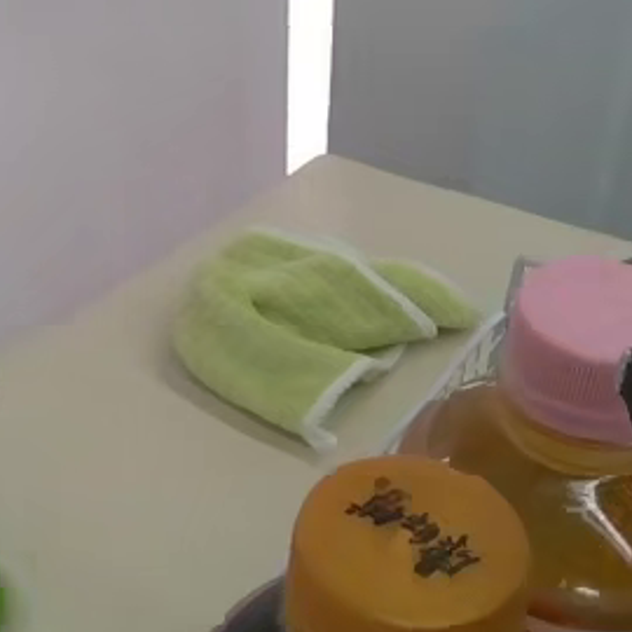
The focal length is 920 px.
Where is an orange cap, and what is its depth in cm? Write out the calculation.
Pixel: (403, 605)
Edges: (286, 578), (526, 600)
Span in pixels = sqrt((526 - 286)^2 + (600 - 578)^2) = 241 px
Physical span ≈ 2.8 cm
Depth = focal length * physical span / span in pixels = 920 * 2.8 / 241 = 10.7 cm
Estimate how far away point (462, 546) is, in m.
0.110
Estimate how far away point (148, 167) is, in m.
0.865
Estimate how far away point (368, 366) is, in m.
0.562
